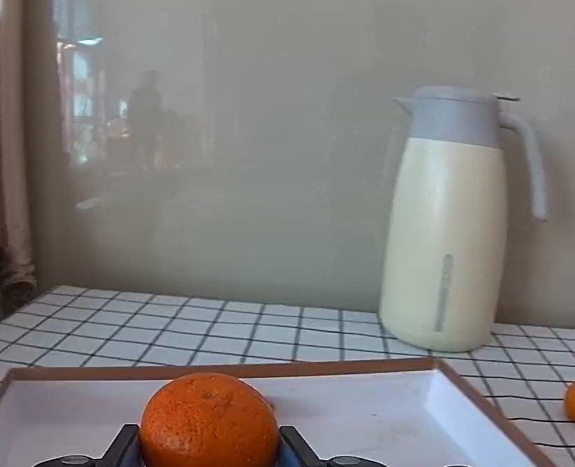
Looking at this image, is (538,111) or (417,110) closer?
(417,110)

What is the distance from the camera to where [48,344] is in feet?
1.555

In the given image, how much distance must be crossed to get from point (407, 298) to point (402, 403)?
0.512ft

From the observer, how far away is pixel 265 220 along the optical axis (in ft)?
2.176

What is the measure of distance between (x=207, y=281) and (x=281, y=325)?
6.14 inches

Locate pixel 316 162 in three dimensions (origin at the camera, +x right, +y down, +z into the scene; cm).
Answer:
(3.7, -8.9, 64.6)

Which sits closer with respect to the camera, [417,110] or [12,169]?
[417,110]

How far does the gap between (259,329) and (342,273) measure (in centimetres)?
15.9

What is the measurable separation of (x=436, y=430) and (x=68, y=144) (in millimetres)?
585

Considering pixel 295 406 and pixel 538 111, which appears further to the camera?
pixel 538 111

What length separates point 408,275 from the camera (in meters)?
0.525

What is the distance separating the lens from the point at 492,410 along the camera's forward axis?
32.7 cm

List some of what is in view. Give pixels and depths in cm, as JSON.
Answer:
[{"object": "white tray", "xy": [391, 410], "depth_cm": 38.8}]

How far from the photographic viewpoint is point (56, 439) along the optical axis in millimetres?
310

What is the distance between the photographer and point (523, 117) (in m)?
0.608

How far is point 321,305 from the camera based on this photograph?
67.3 centimetres

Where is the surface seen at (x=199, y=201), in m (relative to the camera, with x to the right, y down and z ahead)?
(-0.114, -0.043, 0.668)

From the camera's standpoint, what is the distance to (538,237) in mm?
630
